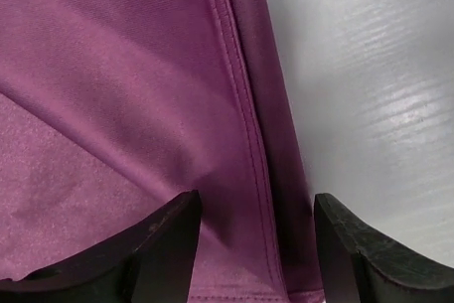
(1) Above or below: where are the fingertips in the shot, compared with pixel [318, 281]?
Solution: Above.
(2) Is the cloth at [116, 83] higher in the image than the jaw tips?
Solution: Yes.
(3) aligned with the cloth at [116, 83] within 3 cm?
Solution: No.
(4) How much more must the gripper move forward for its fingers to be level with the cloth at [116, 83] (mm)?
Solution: Approximately 39 mm.
